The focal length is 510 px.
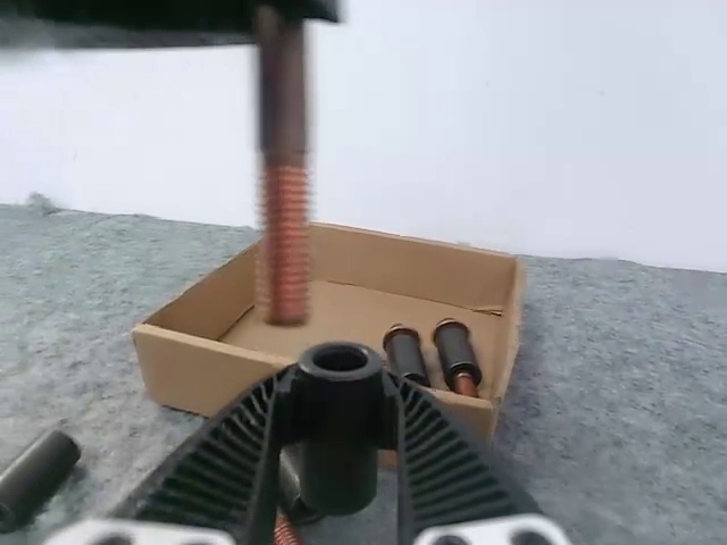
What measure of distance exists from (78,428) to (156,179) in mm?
287

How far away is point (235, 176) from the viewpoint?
44.3 cm

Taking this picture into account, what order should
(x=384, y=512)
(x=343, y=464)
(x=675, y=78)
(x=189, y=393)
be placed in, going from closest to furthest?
(x=343, y=464) < (x=384, y=512) < (x=189, y=393) < (x=675, y=78)

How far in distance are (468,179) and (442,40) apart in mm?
103

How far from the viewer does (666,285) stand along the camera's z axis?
1.208ft

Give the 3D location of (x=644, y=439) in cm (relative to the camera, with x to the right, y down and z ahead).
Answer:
(11.9, 7.4, 22.7)

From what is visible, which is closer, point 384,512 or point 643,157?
point 384,512

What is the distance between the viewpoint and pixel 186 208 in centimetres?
46.5

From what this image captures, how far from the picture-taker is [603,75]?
350 millimetres

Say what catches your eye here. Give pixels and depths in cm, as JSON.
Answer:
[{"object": "upright black sleeve", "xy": [339, 422], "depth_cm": 11.4}, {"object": "loose black sleeve", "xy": [35, 476], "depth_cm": 19.1}]

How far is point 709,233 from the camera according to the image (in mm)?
380

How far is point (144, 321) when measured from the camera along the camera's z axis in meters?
0.227

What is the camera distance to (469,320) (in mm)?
316

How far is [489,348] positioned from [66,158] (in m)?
0.415

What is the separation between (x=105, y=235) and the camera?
43.0cm

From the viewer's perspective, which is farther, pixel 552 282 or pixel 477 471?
pixel 552 282

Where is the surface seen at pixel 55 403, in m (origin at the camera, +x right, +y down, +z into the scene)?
(-0.148, 0.061, 0.238)

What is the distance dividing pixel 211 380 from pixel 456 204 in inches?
10.23
